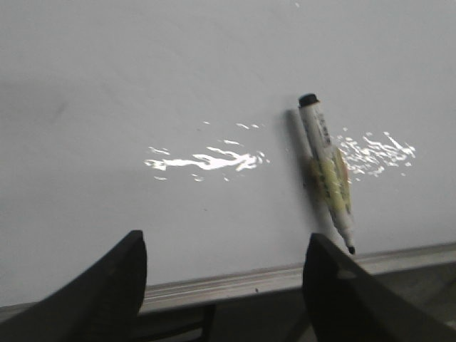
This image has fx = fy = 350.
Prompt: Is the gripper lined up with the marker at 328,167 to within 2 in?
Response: no

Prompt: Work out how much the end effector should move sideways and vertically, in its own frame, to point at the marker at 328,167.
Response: right: 3.0 in, down: 1.0 in

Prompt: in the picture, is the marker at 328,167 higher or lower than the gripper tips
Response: higher

